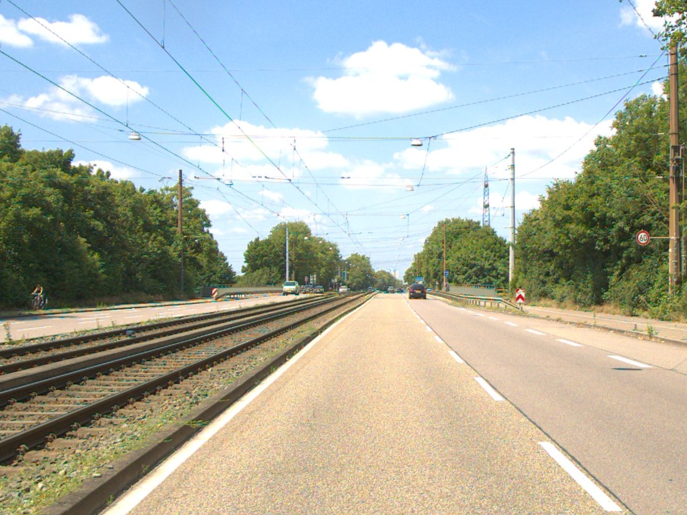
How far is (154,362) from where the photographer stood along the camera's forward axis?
58.7 ft

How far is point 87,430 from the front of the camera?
367 inches

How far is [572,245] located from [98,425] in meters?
45.7

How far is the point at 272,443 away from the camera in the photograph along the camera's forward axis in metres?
8.57

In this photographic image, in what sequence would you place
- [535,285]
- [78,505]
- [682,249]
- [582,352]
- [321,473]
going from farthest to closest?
[535,285] > [682,249] > [582,352] > [321,473] > [78,505]

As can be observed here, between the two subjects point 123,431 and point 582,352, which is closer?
point 123,431

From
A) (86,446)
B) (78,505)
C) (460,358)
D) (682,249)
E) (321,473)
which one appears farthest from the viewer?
(682,249)

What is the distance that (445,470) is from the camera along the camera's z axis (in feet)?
23.7

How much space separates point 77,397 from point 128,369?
357cm

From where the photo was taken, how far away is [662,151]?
39.9 m

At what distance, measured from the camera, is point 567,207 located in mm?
50571

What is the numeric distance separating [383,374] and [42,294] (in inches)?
1811

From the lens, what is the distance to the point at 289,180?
124 ft

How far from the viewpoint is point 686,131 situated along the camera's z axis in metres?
38.7

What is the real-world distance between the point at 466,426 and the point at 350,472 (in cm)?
271

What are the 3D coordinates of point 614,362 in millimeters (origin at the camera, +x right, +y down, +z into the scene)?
(5691, 2088, 18433)

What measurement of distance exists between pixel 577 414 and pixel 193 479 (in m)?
5.39

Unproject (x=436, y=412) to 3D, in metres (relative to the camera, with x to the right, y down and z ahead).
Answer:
(1.12, 1.78, 10.66)

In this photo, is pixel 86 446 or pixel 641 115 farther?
pixel 641 115

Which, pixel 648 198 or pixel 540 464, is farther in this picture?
pixel 648 198

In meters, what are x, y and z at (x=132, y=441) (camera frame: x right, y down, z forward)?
(-1.80, 1.50, 7.73)

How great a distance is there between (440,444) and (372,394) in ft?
13.5

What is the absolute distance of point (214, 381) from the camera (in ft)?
44.4
